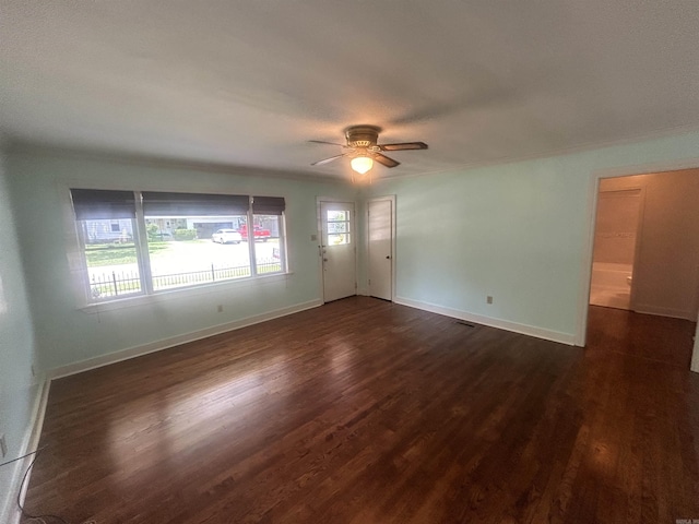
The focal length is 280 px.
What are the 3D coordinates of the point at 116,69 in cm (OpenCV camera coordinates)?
(-121, -100, 148)

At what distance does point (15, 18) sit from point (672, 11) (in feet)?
8.41

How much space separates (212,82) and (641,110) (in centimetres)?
309

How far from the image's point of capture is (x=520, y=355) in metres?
3.32

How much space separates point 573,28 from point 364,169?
5.42 ft

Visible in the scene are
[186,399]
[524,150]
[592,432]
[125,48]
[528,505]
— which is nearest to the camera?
[125,48]

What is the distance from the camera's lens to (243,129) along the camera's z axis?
2.46 m

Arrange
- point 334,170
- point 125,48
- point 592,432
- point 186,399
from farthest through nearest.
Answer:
1. point 334,170
2. point 186,399
3. point 592,432
4. point 125,48

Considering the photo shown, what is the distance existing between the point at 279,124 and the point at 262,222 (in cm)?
248

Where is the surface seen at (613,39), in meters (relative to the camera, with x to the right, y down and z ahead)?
(1.22, -1.03, 1.32)

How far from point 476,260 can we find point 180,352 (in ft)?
14.1

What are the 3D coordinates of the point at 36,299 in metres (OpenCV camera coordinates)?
(-3.18, 0.38, 2.89)

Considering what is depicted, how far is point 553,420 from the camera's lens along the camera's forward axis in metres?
2.22

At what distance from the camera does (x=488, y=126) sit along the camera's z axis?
8.17ft

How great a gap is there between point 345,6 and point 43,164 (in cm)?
356

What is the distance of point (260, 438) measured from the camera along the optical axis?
2135 mm

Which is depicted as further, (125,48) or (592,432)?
(592,432)

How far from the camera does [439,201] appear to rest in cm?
469

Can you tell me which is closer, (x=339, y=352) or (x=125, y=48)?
(x=125, y=48)

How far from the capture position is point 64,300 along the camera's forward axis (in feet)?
10.0

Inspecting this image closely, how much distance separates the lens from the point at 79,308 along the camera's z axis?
10.3 feet

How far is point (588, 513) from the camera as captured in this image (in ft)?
5.01

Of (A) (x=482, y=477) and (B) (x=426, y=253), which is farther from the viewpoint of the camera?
(B) (x=426, y=253)
